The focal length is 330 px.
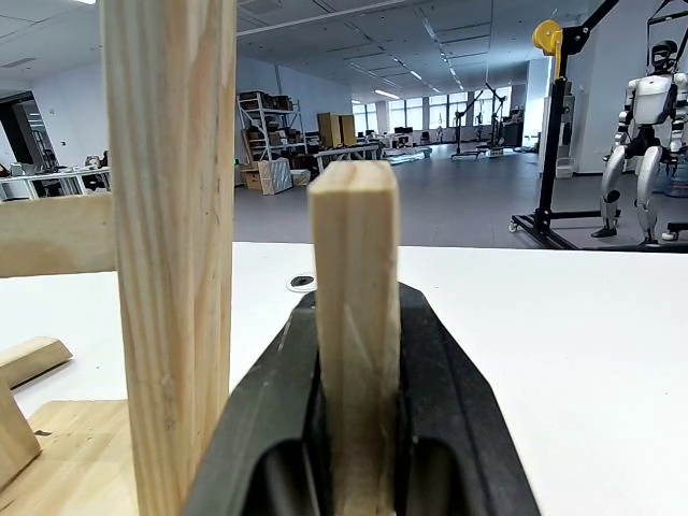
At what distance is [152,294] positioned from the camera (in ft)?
0.26

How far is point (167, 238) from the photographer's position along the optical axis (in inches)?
3.00

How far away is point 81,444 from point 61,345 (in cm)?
10.6

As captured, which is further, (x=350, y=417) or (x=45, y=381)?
(x=45, y=381)

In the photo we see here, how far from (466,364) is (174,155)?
0.248ft

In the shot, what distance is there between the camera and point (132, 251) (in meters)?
0.08

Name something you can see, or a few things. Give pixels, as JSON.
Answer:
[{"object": "leg", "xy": [355, 323]}]

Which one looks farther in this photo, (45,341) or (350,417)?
(45,341)

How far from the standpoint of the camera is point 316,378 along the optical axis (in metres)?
0.06

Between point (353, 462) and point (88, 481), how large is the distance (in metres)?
0.16

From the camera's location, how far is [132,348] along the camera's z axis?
0.08 metres

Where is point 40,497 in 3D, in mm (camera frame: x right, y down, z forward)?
(-141, 100, 142)

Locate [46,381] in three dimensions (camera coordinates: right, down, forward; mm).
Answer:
(-212, 73, 221)

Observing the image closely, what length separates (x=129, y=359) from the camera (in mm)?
84

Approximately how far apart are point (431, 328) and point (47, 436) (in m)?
0.23

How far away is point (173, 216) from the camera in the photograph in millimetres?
76

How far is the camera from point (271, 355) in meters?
0.06
